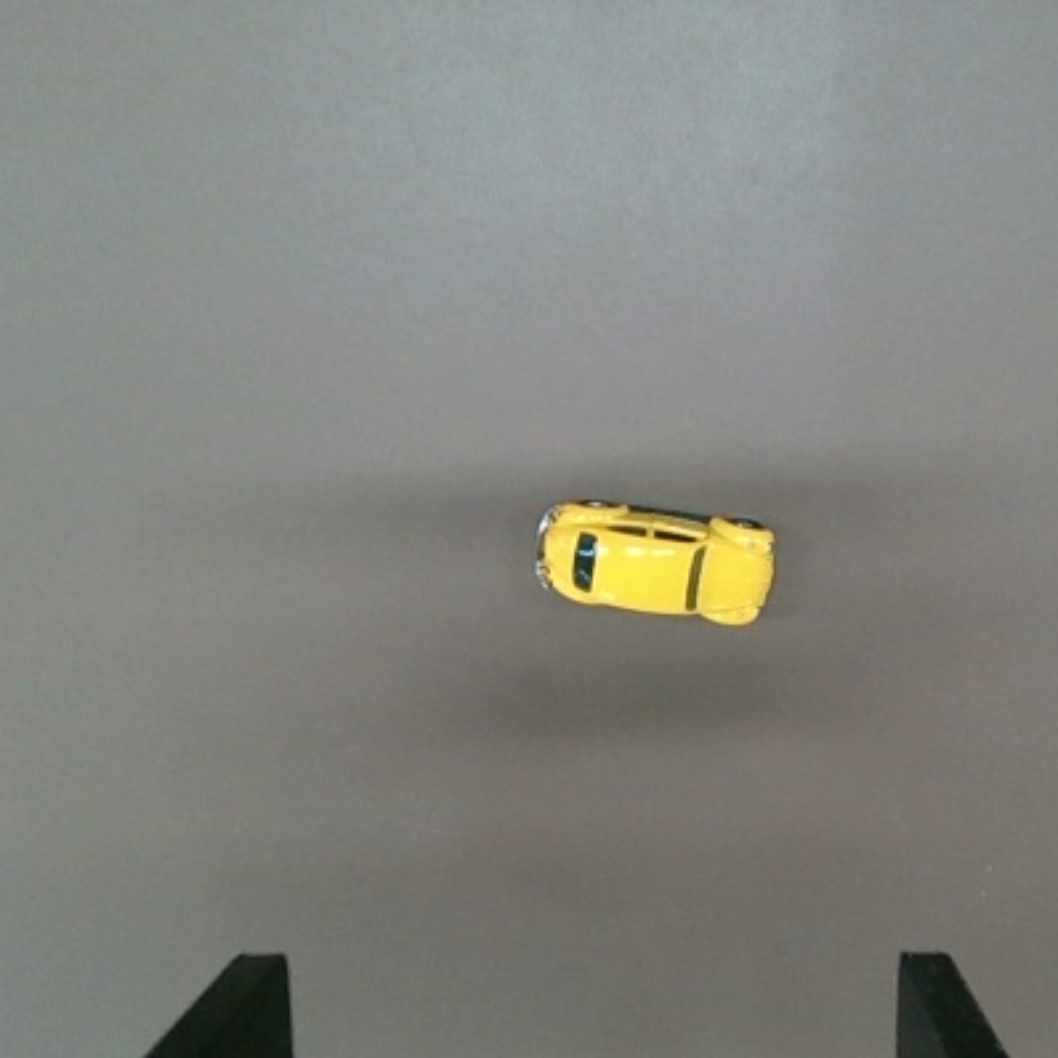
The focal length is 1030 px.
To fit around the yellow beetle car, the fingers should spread 0.05 m.
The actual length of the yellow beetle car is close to 0.11 m.
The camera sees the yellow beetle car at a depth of 0.45 m.
